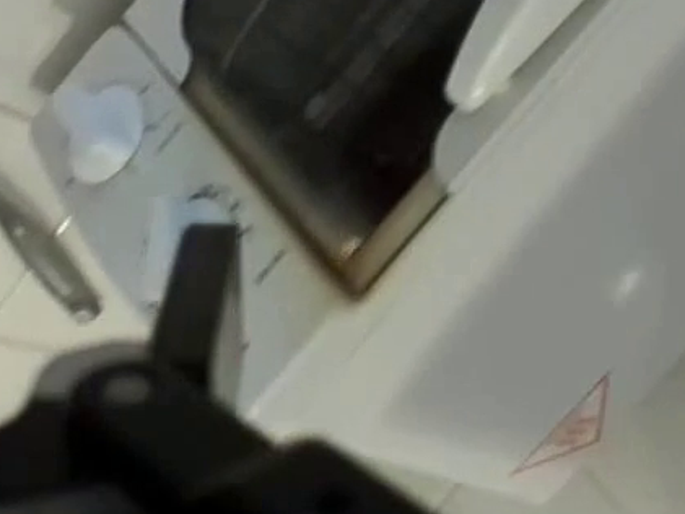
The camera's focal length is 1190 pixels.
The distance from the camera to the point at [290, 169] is 16.4 in.
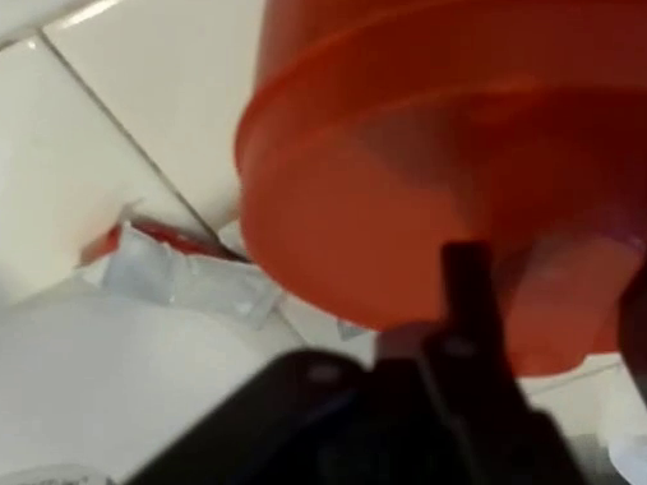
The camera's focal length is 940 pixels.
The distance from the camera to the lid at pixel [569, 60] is 5.1 in.
